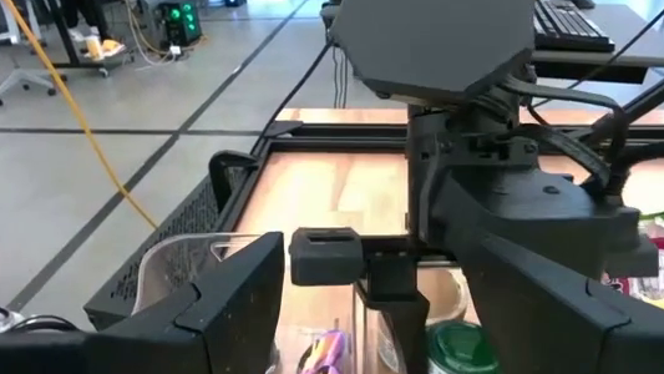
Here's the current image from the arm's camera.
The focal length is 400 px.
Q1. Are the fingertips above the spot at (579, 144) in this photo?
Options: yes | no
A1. no

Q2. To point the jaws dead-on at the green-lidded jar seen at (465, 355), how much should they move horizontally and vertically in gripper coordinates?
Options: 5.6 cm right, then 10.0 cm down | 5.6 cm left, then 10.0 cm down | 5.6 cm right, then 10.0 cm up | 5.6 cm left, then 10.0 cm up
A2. 5.6 cm right, then 10.0 cm down

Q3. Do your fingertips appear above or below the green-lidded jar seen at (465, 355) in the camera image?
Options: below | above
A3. above

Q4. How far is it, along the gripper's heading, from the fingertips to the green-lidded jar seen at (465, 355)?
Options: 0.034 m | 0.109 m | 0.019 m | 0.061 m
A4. 0.061 m

